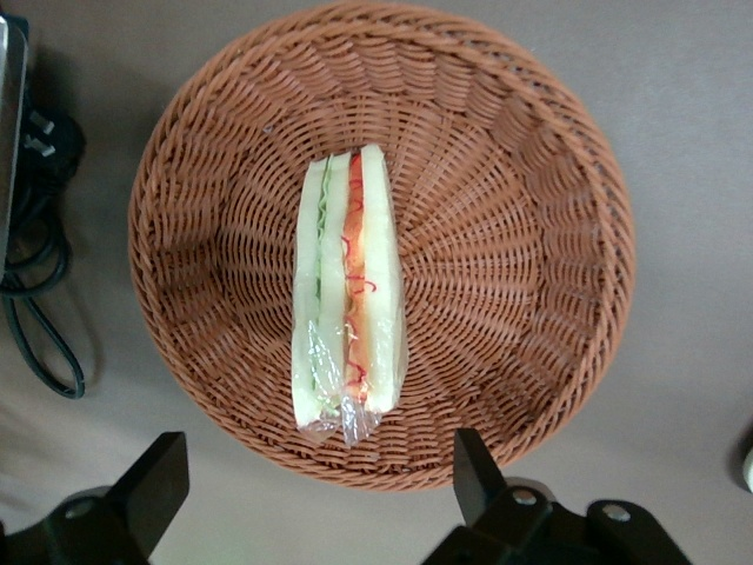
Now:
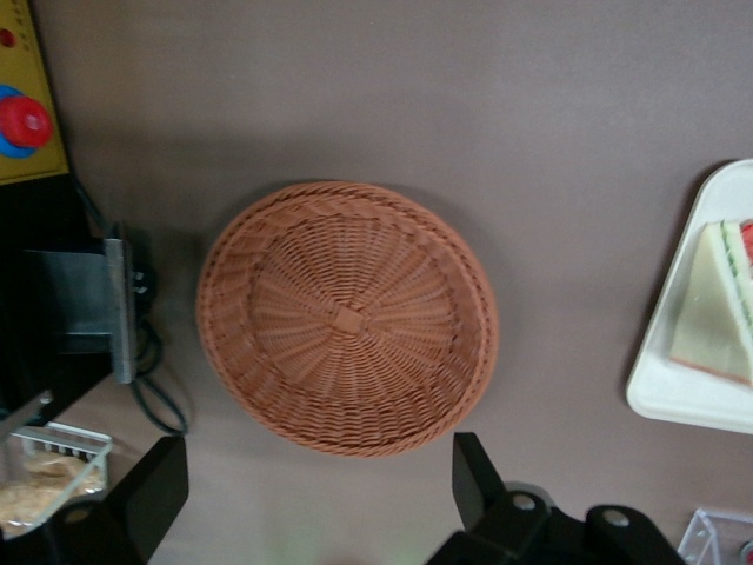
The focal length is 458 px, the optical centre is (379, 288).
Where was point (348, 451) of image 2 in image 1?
[326, 473]
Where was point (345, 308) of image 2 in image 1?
hidden
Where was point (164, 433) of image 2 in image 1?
[50, 390]
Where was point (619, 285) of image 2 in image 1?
out of view
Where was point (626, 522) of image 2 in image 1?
on the gripper
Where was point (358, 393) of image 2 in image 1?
hidden
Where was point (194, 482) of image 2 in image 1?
[81, 466]
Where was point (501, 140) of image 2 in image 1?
[701, 26]
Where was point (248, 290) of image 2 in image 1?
[224, 191]
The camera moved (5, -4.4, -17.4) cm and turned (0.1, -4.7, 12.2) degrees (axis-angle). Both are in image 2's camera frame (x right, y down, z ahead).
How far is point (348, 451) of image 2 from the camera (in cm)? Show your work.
Same point in image 1: (326, 473)
Lens distortion: small
Without the rotation = (326, 473) rotated by (-0.1, 4.7, -12.2) degrees = (404, 476)
Disparity in x = 404 − 348 = 56 px
Pixels from centre = 404 − 379 = 25 px
Depth = (focal length × move right − pixels from centre × move ahead) / disparity = (458 × 5 − 25 × (-17.4)) / 56 = (2290 − (-435)) / 56 = 2725 / 56 = 48.7 cm
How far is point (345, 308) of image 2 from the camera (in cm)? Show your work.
Same point in image 1: hidden, so can't triangulate
Depth ≈ 47.2 cm
